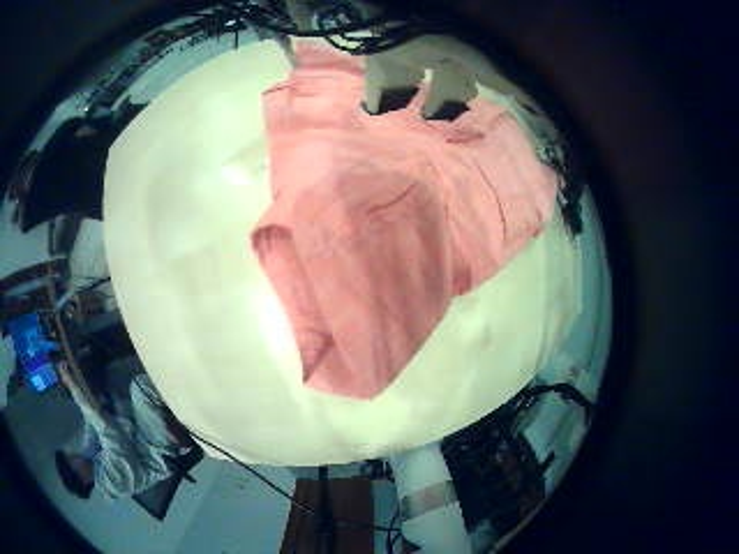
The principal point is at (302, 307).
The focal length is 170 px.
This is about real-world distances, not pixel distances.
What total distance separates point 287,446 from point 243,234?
298mm

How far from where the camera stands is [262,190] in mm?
138

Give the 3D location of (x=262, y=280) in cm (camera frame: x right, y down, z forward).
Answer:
(-3.8, -2.5, 16.0)

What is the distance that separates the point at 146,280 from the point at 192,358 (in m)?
0.127

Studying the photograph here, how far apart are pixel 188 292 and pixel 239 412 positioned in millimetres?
177

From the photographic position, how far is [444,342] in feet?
0.488

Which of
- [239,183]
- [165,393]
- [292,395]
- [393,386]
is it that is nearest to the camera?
[239,183]

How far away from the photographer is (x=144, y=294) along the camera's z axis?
19.2 cm

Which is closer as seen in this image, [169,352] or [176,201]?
[176,201]

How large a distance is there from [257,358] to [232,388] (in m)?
0.068

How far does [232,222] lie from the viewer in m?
0.150

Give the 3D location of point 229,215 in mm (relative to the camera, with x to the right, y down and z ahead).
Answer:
(-70, -89, 149)

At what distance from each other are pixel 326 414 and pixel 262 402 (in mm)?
83

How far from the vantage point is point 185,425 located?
0.857ft

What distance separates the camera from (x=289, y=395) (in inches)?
7.54

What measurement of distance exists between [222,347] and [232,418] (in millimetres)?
129

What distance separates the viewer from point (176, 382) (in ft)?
0.734

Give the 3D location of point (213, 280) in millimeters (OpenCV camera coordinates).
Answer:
(-93, -28, 168)

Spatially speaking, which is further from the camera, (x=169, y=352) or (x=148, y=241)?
(x=169, y=352)

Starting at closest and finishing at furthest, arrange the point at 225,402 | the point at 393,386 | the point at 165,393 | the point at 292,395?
1. the point at 393,386
2. the point at 292,395
3. the point at 225,402
4. the point at 165,393

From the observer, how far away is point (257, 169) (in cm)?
13.3

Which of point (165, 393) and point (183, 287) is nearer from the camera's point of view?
point (183, 287)

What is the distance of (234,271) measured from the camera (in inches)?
6.39
